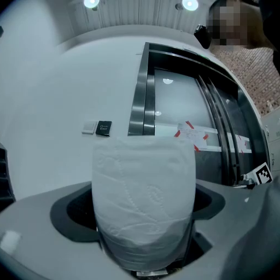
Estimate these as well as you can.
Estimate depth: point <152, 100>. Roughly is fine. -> ~0.76 m
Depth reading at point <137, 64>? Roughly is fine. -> ~0.70 m
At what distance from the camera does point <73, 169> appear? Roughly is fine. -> ~0.39 m
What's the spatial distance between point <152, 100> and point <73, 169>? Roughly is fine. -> ~0.84 m
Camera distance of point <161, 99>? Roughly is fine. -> ~0.78 m
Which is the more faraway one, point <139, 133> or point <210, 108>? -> point <210, 108>
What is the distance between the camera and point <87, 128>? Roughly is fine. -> ~0.46 m
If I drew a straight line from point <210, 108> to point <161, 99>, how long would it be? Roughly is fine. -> ~0.62 m
